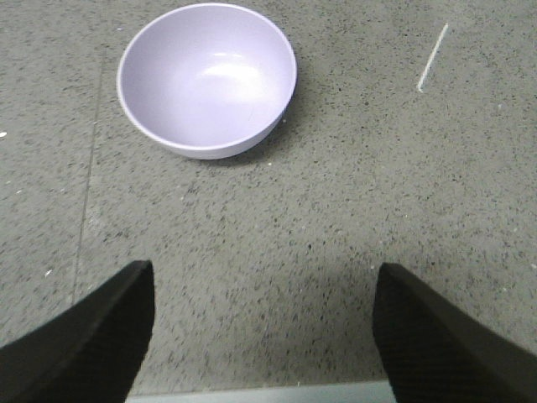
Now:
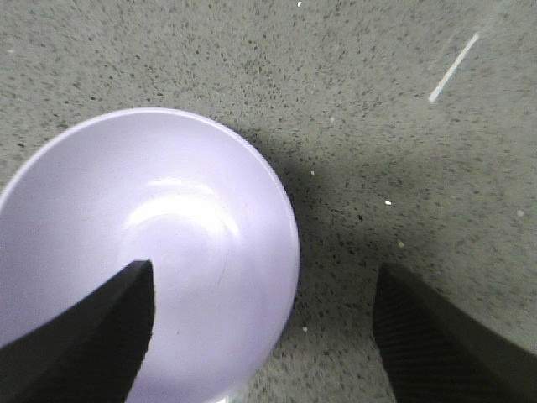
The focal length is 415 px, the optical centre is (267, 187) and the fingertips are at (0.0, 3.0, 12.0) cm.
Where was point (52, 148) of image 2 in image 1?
[158, 21]
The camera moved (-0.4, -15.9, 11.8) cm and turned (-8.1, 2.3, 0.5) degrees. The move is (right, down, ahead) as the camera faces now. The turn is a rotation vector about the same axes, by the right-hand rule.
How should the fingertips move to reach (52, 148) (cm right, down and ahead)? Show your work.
In image 1: (158, 21)
Lens distortion: small
With the camera's turn undone = (158, 21) rotated by (8.1, -2.3, -0.5) degrees = (130, -53)
Parallax in y = -53 - 148 = -201 px
Pixels from centre = -53 - 187 = -240 px
Depth = (focal length * move down - pixels from centre * move ahead) / parallax = (415 * (-15.9) - (-240) * 11.8) / (-201) = (-6598.5 - (-2832)) / (-201) = -3766.5 / (-201) = 18.7 cm
Right of the camera = (x - centre x) * depth / focal length = (52 - 267) * 18.7 / 415 = -9.7 cm
Down from the camera = (y - centre y) * depth / focal length = (148 - 187) * 18.7 / 415 = -1.8 cm
From the fingertips = (right, down, depth) - fingertips = (-9.7, -1.8, 18.7) - (0.0, 3.0, 12.0) = (-9.7, -4.8, 6.7) cm
If I closed now, would that point be between the fingertips? no
